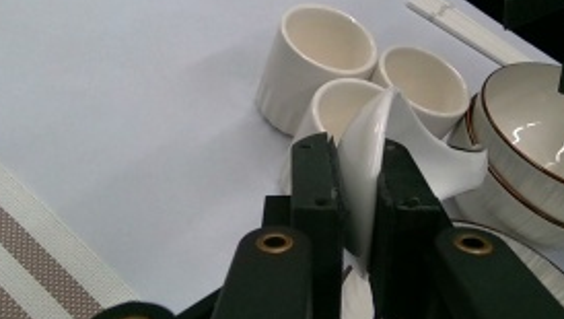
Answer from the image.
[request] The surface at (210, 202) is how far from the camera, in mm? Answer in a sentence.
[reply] The surface at (210, 202) appears at a camera distance of 259 millimeters.
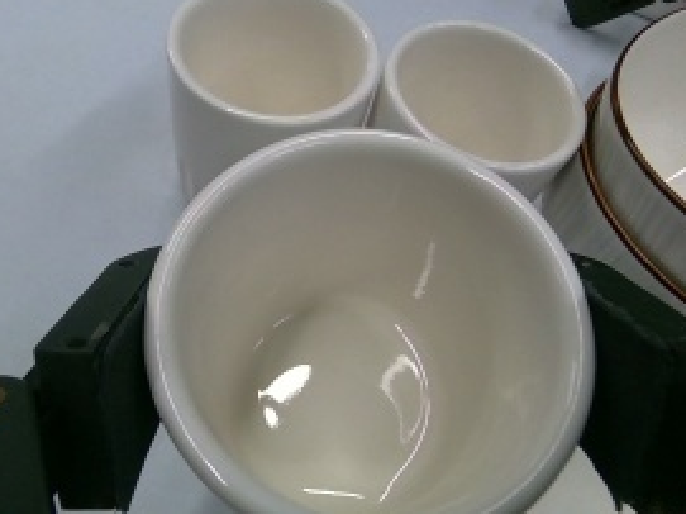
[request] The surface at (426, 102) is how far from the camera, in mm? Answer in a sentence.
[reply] The surface at (426, 102) appears at a camera distance of 200 millimeters.
